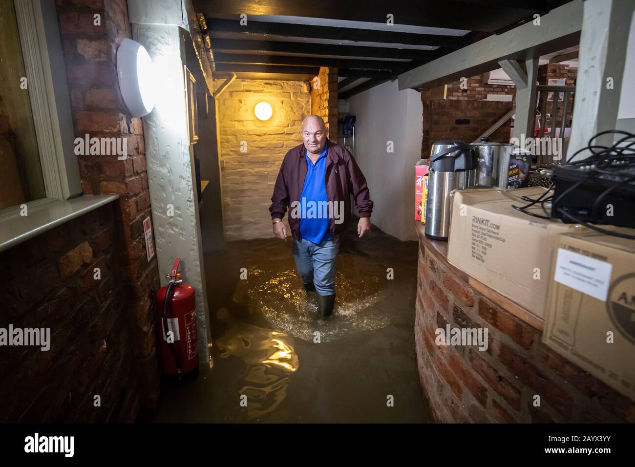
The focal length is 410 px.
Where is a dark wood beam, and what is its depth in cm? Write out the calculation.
Pixel: (332, 33)
Edge pixels: (207, 23), (464, 42)
Span in the image = sqrt((464 - 207)^2 + (42 - 23)^2) = 258 px
True span: about 176.0 cm
Depth = focal length * true span / span in the image = 410 * 176.0 / 258 = 279.7 cm
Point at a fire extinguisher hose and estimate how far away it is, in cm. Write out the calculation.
Pixel: (165, 327)
Edge pixels: (168, 282), (179, 376)
Span in the image = sqrt((179 - 168)^2 + (376 - 282)^2) = 95 px
True span: about 43.0 cm
Depth = focal length * true span / span in the image = 410 * 43.0 / 95 = 185.6 cm
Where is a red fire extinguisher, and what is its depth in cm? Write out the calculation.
Pixel: (178, 327)
Edge pixels: (177, 258), (180, 380)
Span in the image = sqrt((180 - 177)^2 + (380 - 258)^2) = 122 px
True span: about 55.5 cm
Depth = focal length * true span / span in the image = 410 * 55.5 / 122 = 186.5 cm
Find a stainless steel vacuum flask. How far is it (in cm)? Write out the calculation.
Pixel: (444, 183)
Edge pixels: (433, 239), (456, 139)
Span in the image = sqrt((456 - 433)^2 + (239 - 139)^2) = 103 px
True span: about 39.5 cm
Depth = focal length * true span / span in the image = 410 * 39.5 / 103 = 157.2 cm
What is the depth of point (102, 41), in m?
1.452
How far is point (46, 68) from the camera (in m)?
1.372
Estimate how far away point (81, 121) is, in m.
1.511
